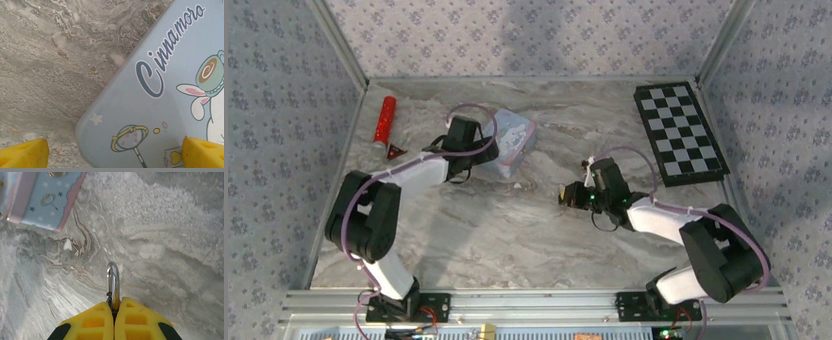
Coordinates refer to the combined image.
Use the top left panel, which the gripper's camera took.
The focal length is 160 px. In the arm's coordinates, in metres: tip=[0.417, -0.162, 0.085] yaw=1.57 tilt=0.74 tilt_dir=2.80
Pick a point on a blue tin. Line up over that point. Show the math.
Blue tin: at (164, 107)
Where the gripper would land: (114, 147)
Gap right in the image ≈ 0.028 m
Gap up in the image ≈ 0.023 m
Image right, in the arm's axes = (cos(yaw), sin(yaw)) = (cos(1.57), sin(1.57)) = (0.001, 1.000)
Image up, in the arm's axes = (-sin(yaw), cos(yaw)) = (-1.000, 0.001)
Move = gap right × image right + gap up × image up = 0.028 × (0.001, 1.000) + 0.023 × (-1.000, 0.001) = (-0.023, 0.028) m
New position = tip + move = (0.417, -0.162) + (-0.023, 0.028) = (0.394, -0.134) m
Length of the move = √((-0.023)² + 0.028²) = 0.036 m
Lined up already (within 0.02 m)? 0.036 ≥ 0.02, so no
